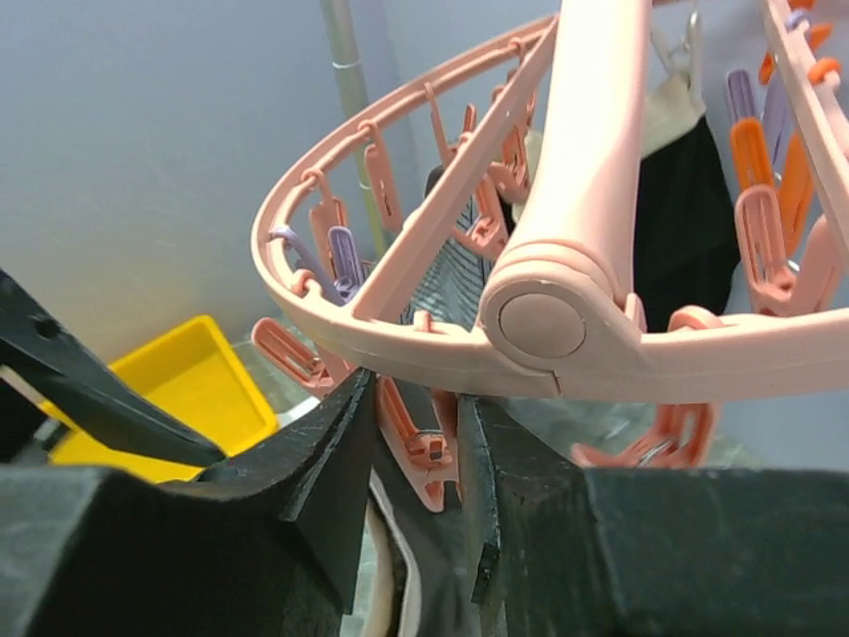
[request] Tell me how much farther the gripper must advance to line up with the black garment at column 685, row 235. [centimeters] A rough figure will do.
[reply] about 23 centimeters
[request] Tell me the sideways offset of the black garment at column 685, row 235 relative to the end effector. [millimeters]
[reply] 201 millimeters to the right
